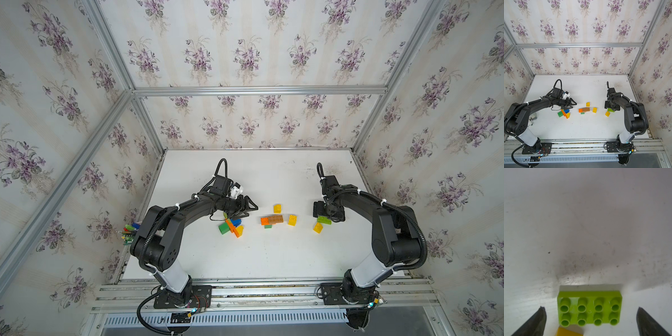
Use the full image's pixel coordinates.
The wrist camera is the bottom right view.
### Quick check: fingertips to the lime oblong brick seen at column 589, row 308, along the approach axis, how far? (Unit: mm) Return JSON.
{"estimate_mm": 8}

